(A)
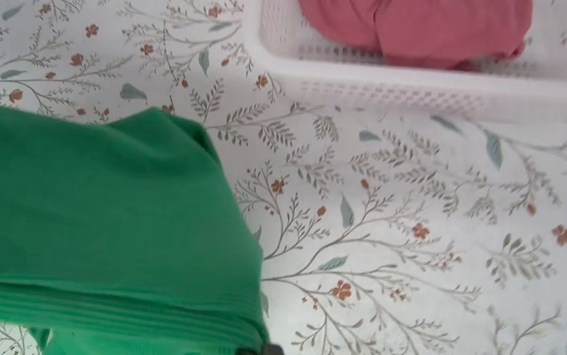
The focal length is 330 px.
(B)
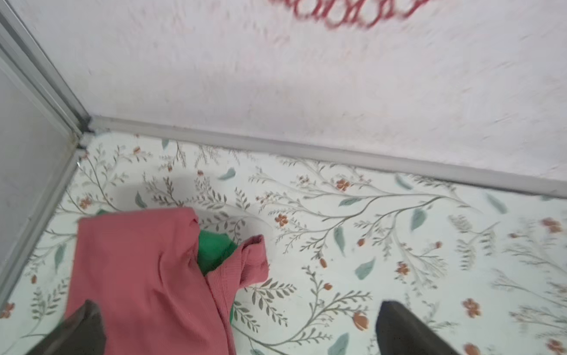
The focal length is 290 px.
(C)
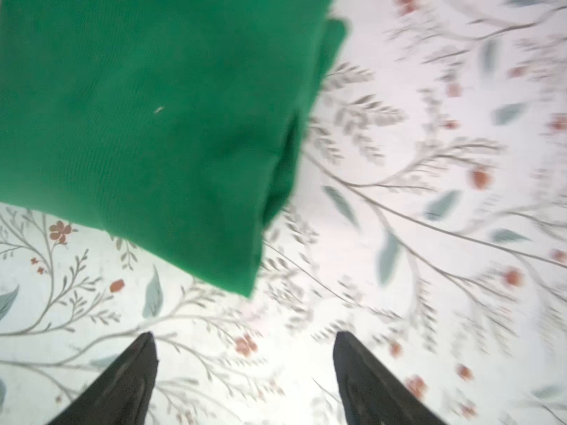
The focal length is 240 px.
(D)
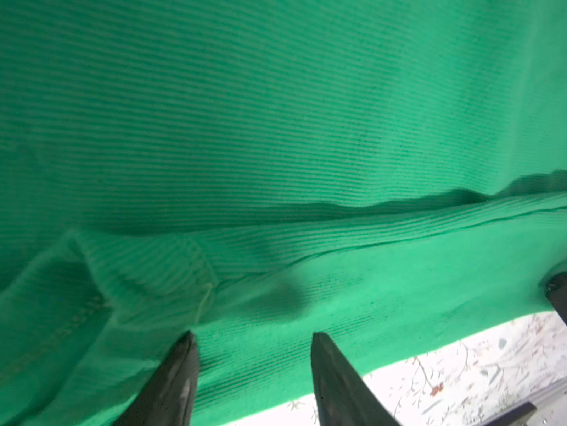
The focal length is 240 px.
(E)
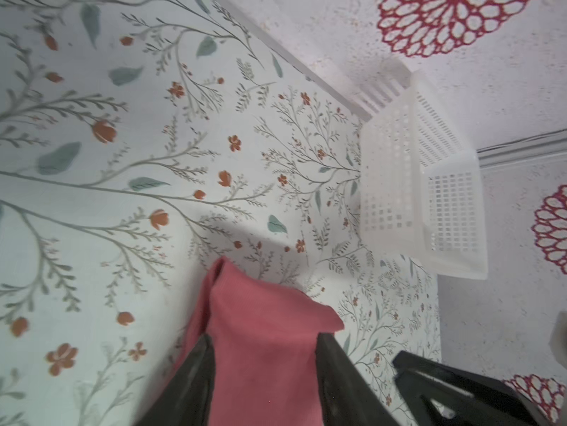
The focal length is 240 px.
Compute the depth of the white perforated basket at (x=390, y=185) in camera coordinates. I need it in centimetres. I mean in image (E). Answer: Its depth is about 34.6 cm.
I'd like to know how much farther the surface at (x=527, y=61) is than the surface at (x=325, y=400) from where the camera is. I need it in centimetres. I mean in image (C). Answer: 2.7 cm more distance.
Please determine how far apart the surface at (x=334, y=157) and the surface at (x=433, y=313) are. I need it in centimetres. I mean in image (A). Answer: 15.7 cm or so.
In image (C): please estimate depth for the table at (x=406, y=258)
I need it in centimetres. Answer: Looks like 18.4 cm.
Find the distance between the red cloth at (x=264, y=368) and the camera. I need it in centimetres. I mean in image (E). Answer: Roughly 22.8 cm from the viewpoint.
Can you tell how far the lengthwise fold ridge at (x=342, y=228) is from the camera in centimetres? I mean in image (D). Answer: Looks like 9.3 cm.
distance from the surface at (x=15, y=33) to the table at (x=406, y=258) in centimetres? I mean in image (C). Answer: Close to 25.7 cm.
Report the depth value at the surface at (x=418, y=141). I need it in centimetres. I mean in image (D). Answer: The depth is 9.5 cm.
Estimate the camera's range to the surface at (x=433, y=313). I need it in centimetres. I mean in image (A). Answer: Close to 29.8 cm.
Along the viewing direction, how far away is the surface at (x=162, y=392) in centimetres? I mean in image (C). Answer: Its depth is about 14.7 cm.
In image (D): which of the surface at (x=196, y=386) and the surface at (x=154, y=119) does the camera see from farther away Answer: That would be the surface at (x=196, y=386).
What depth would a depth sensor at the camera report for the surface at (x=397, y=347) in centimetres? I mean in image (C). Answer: About 18.4 cm from the camera.
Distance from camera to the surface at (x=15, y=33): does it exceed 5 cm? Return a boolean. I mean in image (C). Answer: True
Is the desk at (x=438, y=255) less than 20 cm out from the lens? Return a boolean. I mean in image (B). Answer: False
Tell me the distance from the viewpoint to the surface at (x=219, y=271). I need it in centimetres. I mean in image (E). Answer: I'd say 21.2 cm.
